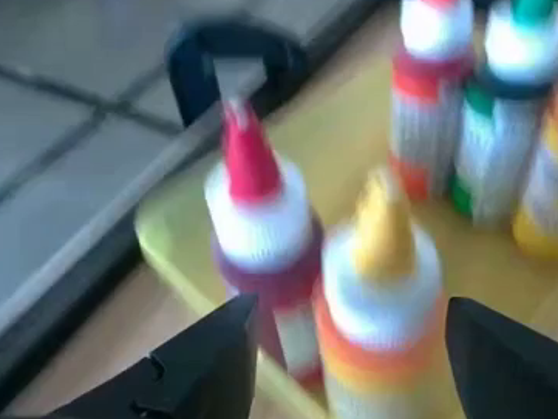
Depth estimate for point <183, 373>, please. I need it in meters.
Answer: Estimated at 0.069 meters.
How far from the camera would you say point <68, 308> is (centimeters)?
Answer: Its depth is about 22.7 centimeters.
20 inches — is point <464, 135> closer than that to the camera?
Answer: Yes
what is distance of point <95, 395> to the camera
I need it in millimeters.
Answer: Its depth is about 63 millimeters.
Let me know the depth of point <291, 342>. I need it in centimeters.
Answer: It's 15.3 centimeters away.
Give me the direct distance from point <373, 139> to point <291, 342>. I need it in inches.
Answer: 5.4 inches or so.
